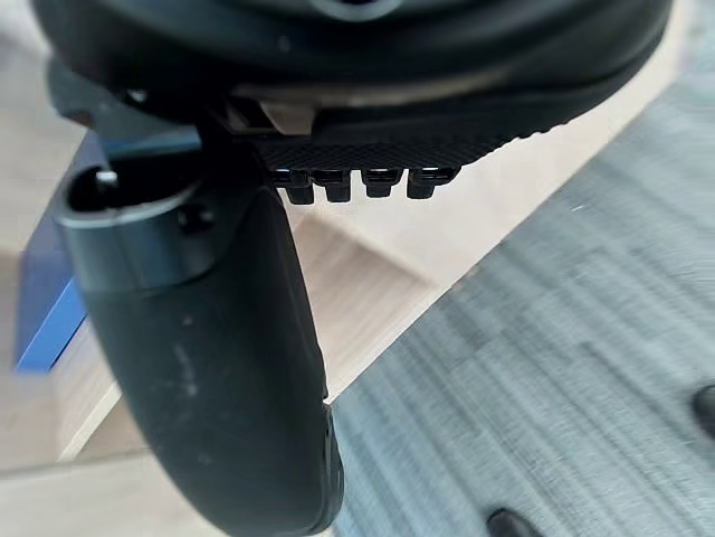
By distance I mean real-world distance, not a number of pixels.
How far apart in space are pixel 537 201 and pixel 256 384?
63.0cm

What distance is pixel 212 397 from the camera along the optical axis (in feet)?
0.190

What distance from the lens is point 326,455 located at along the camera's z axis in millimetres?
85

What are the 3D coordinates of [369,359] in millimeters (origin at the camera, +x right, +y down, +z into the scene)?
(11, 176, 684)

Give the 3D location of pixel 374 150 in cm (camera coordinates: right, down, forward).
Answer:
(0.2, -2.5, 7.0)

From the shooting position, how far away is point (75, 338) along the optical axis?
426 millimetres

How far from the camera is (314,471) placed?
78 millimetres

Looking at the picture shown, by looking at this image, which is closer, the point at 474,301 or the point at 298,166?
the point at 298,166

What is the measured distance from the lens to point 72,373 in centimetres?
41.8

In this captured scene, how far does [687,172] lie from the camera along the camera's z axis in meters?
0.491

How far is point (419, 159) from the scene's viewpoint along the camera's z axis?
77 millimetres

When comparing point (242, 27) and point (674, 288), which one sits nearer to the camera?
point (242, 27)

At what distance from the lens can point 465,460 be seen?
1.871 ft

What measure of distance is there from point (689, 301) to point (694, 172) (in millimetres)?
189

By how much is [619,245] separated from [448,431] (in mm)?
409

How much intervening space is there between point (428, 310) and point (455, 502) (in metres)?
0.325

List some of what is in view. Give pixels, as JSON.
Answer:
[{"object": "blue folder", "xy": [50, 302]}]
